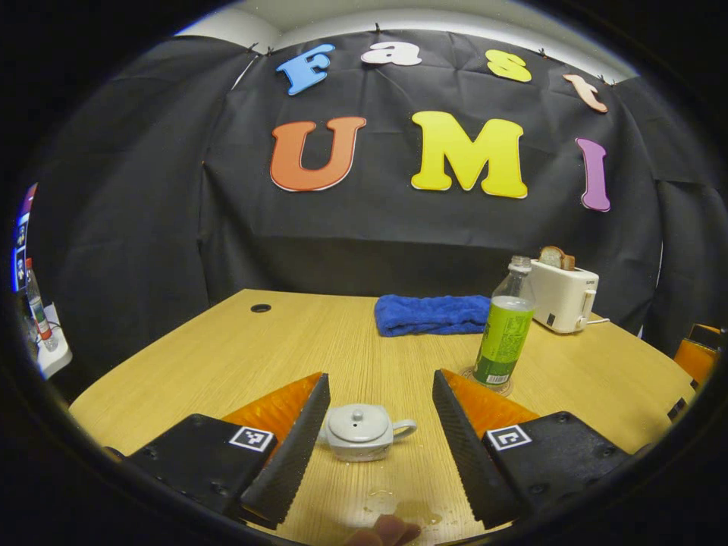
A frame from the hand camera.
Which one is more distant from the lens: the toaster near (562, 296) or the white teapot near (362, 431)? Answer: The toaster is the farther one.
